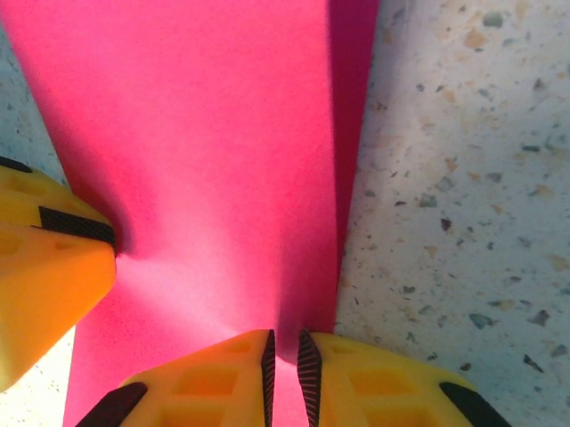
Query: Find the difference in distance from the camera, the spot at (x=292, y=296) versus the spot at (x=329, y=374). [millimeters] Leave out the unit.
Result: 23
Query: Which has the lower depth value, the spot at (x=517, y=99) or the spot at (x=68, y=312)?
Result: spot at (x=517, y=99)
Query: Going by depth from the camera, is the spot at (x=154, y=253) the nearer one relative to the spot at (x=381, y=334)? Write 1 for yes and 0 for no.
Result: 0
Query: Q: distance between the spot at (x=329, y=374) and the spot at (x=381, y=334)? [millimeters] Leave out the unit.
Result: 21
